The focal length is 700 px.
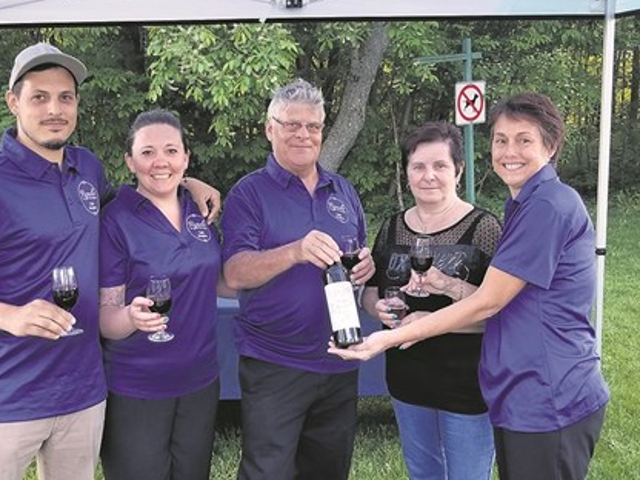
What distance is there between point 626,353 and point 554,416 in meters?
4.51

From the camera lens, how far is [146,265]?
2.52 meters

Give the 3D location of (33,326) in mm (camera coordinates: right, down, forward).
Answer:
(-882, 267, 2110)

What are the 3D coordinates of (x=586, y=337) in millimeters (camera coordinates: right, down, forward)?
(888, 326, 2370)

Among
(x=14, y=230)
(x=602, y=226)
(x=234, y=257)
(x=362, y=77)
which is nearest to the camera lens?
(x=14, y=230)

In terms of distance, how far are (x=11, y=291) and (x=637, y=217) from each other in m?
14.2

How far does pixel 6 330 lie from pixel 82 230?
45cm

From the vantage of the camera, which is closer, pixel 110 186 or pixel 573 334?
pixel 573 334

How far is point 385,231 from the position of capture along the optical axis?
2977 mm

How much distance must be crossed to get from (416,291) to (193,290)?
2.74ft

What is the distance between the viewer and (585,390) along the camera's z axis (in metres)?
2.34

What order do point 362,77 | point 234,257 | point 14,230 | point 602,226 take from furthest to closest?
point 362,77
point 602,226
point 234,257
point 14,230

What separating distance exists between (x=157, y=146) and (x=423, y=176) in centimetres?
103

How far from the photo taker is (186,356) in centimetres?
260

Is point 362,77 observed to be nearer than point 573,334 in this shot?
No

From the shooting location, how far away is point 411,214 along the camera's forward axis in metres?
2.94

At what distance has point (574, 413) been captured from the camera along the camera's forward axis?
2309 millimetres

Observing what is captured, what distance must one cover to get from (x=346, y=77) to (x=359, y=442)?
8.86m

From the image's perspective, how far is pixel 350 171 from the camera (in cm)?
1373

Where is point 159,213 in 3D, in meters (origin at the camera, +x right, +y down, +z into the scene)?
(-0.60, -0.10, 2.59)

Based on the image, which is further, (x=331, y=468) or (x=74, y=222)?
(x=331, y=468)

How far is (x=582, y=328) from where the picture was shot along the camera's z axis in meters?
2.35

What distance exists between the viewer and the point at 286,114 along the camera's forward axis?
2848 mm
